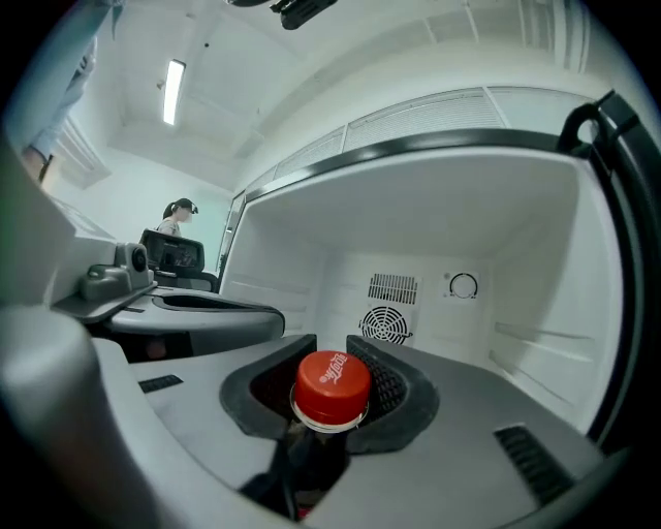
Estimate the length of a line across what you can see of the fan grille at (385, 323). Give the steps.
True size: about 8.1 cm
Endpoints: (363, 318), (407, 328)
Apparent size = sqrt((407 - 363)^2 + (328 - 318)^2) = 45 px
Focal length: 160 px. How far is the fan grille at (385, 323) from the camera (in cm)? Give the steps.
Depth = focal length * true size / apparent size = 160 * 8.1 / 45 = 28.8 cm
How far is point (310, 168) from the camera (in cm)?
15.3
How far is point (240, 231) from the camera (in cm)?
22.0
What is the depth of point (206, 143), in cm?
239.0
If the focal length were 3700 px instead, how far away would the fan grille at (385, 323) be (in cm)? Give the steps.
Depth = focal length * true size / apparent size = 3700 * 8.1 / 45 = 666.0 cm
